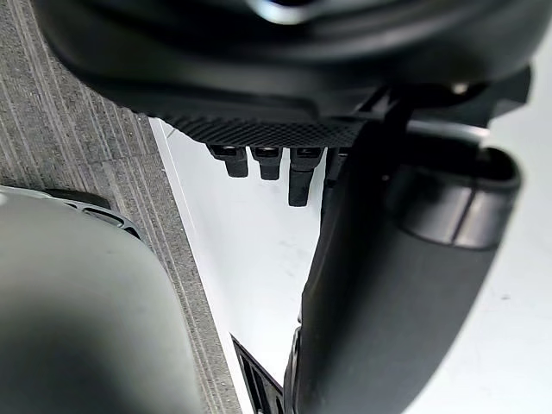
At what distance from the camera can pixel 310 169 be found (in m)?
0.139

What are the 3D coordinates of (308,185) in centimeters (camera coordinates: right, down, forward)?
(1.2, -2.1, 15.7)

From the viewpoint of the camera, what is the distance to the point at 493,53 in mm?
42

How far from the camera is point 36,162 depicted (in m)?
0.494

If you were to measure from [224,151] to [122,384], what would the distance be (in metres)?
0.121

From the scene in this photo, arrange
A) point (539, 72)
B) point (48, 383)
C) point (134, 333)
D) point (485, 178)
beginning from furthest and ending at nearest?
point (134, 333)
point (48, 383)
point (539, 72)
point (485, 178)

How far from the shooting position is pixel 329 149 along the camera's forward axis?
0.124 m

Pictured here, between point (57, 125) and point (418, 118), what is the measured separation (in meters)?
0.694

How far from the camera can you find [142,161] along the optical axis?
59.9cm

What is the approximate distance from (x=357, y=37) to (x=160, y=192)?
671 millimetres

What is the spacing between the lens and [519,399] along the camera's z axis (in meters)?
0.118

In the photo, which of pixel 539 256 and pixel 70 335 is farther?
pixel 70 335

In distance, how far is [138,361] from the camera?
0.129 metres

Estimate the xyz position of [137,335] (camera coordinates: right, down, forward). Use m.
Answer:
(-0.080, 0.061, 0.137)

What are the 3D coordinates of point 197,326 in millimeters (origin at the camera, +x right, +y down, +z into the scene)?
(-247, 287, 698)

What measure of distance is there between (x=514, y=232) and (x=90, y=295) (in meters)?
0.197

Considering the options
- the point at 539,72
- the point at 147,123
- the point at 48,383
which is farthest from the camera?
the point at 147,123

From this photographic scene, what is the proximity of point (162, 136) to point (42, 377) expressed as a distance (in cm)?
53.0

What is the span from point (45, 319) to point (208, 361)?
0.704 m

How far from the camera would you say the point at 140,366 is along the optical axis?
0.129 meters

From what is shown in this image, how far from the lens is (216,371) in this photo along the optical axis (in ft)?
2.410

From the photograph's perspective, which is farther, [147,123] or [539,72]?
[147,123]

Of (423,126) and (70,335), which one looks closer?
(423,126)
